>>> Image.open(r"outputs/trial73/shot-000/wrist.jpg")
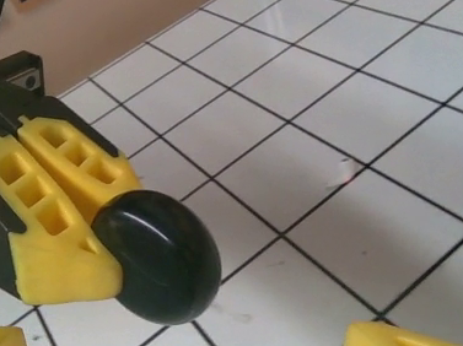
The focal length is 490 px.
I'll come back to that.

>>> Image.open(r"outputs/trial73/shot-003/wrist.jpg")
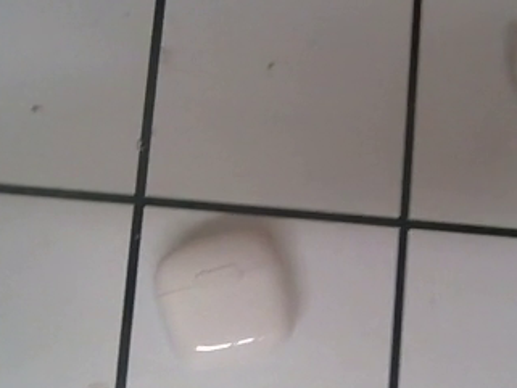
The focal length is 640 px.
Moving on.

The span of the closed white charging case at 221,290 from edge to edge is 4.7 centimeters.
